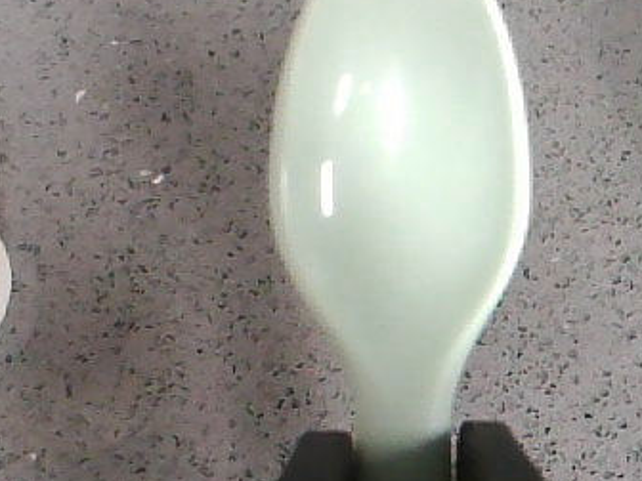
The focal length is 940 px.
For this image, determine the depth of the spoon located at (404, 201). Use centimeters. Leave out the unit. 12.0
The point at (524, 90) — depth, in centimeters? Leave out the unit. 28.6
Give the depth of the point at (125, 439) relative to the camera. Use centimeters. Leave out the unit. 26.8
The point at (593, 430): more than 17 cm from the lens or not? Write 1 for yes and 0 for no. 1
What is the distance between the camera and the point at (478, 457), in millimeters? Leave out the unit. 104
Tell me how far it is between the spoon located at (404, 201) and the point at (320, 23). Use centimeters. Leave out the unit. 2.5
